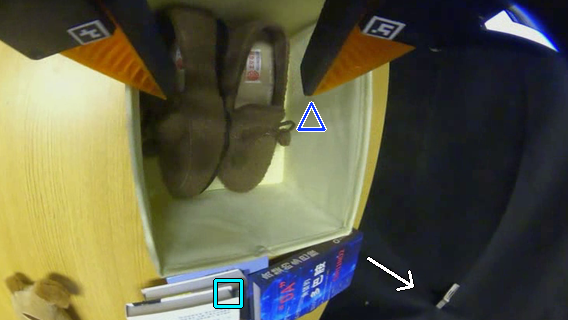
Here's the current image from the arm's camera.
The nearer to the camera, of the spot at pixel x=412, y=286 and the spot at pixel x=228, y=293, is the spot at pixel x=228, y=293.
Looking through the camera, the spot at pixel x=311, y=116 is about 31.3 cm away.
